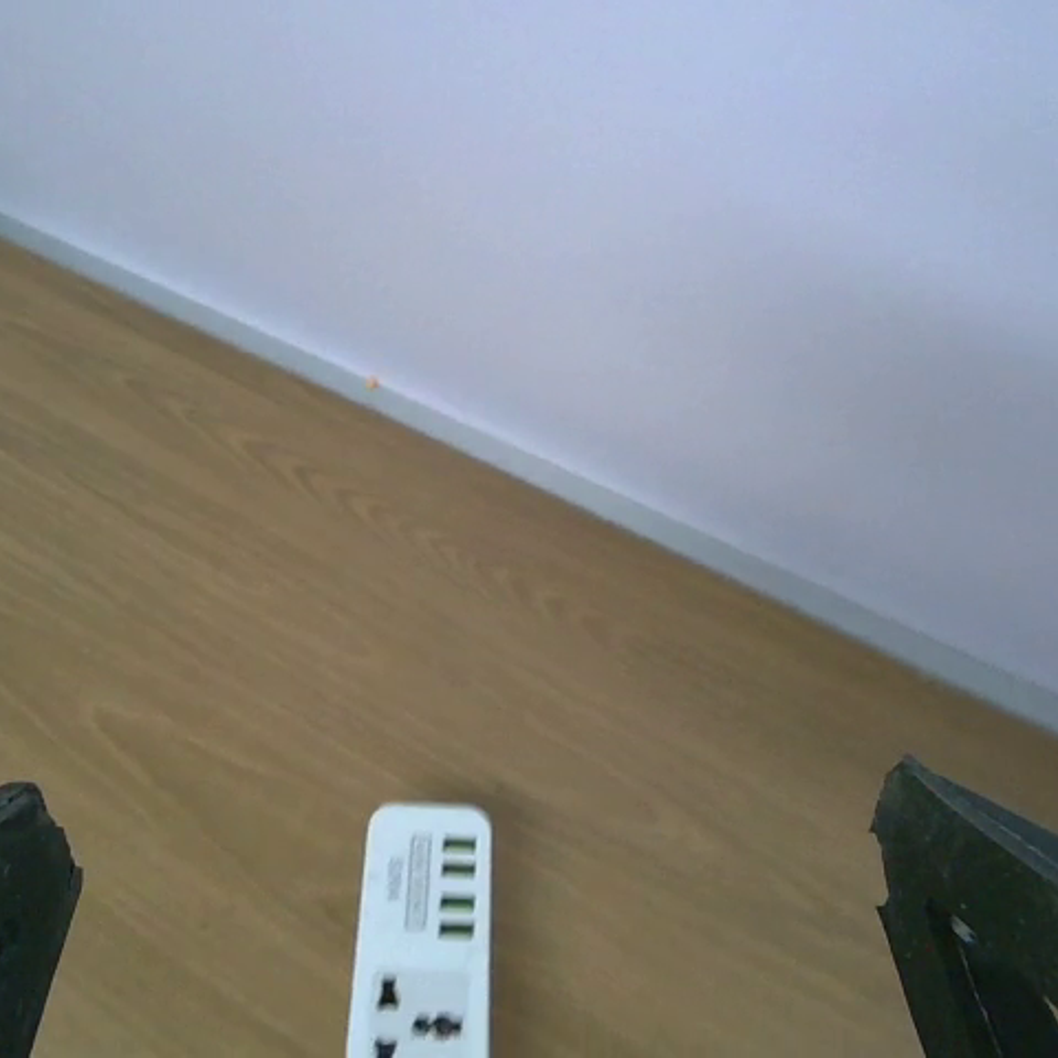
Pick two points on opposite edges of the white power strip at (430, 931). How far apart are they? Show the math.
Physical span ≈ 4.8 cm
Opposite edges: (358, 930), (488, 932)
Span in the image = sqrt((488 - 358)^2 + (932 - 930)^2) = 130 px
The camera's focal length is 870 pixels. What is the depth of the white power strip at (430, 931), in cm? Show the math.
Distance from the camera = focal length * physical span / span in the image = 870 * 4.8 / 130 = 32.1 cm
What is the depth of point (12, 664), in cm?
40.5
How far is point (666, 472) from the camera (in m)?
0.459
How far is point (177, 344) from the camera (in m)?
0.543
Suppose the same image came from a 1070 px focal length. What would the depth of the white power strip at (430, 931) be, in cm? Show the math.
Distance from the camera = focal length * physical span / span in the image = 1070 * 4.8 / 130 = 39.5 cm
